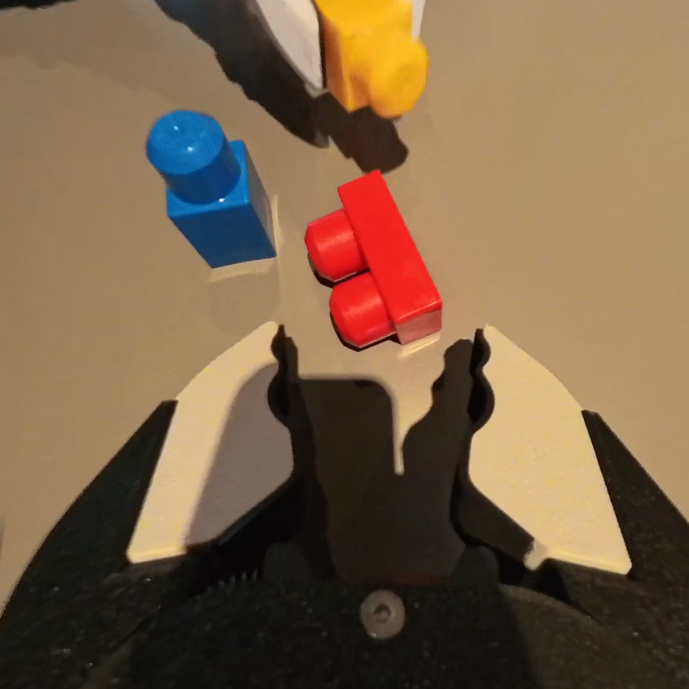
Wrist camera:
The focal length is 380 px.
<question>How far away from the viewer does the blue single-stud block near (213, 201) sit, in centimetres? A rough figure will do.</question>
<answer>That's 15 cm.</answer>
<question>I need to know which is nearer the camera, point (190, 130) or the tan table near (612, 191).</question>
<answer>Closer: point (190, 130)</answer>
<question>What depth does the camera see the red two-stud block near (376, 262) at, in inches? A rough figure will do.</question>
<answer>Somewhere near 6 in.</answer>
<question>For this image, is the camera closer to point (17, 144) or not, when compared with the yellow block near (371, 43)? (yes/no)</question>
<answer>No.</answer>
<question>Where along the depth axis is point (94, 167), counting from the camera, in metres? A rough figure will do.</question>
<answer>It's roughly 0.21 m from the lens.</answer>
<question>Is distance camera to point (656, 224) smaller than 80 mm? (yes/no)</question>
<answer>No.</answer>
